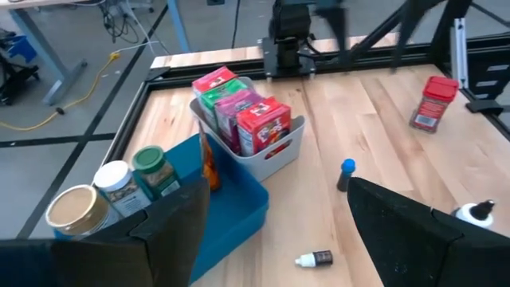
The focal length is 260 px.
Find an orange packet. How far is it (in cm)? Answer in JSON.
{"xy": [209, 171], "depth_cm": 40.8}
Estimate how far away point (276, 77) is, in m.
0.643
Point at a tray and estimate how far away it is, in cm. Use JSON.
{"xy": [263, 167], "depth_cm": 41.7}
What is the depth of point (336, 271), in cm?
33.7
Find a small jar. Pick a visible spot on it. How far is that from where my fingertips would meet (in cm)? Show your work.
Where the fingertips would meet: pixel (281, 191), depth ≈ 11.0 cm
Small jar: pixel (156, 171), depth ≈ 35.8 cm
Forward = object depth - fingertip depth = 35.8 - 11.0 = 24.8 cm
Right of the fingertips ≈ -15.0 cm
Down from the fingertips ≈ 1.6 cm
Straight-line distance = sqrt(forward^2 + right^2 + down^2) = sqrt(24.8^2 + (-15.0)^2 + 1.6^2) = 29.0 cm
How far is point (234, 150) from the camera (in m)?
0.421
